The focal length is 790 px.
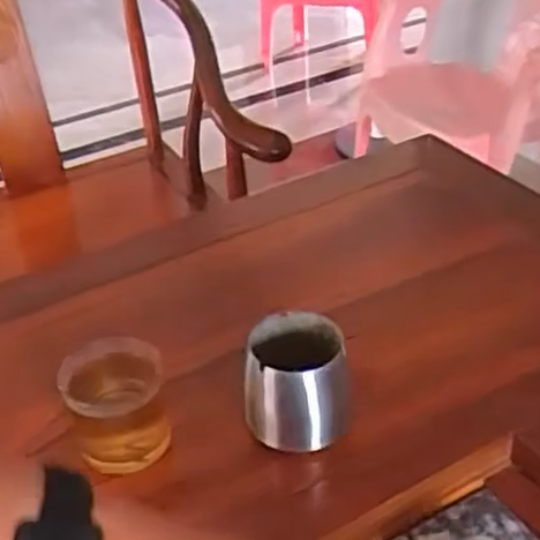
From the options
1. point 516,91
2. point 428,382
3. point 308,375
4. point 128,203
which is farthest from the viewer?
point 516,91

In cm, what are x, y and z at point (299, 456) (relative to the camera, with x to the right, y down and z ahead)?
(2.4, 15.0, 63.5)

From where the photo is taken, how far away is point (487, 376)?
2.267 ft

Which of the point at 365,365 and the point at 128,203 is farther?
the point at 128,203

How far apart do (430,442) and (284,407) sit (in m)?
0.125

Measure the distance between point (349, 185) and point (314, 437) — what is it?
1.428 ft

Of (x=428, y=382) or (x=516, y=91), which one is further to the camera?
(x=516, y=91)

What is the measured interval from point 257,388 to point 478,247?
14.11 inches

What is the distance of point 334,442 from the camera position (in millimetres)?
635

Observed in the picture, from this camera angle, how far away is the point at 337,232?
0.889 meters

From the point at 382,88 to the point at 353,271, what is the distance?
1245 millimetres

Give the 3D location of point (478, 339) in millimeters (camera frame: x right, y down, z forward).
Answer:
(192, 65, 730)

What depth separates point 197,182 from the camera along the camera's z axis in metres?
1.505

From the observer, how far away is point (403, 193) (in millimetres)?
950

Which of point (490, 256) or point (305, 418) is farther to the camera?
point (490, 256)

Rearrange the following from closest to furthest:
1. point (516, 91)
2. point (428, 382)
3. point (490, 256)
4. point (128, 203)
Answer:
point (428, 382) → point (490, 256) → point (128, 203) → point (516, 91)

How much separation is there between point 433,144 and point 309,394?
536 millimetres

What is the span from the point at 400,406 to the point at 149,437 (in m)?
0.211

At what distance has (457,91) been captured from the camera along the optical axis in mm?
1833

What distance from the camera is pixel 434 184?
972 millimetres

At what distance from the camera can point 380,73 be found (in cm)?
201.2

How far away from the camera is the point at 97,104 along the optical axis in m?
2.792

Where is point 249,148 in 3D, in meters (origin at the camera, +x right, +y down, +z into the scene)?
(-0.030, -0.183, 1.191)
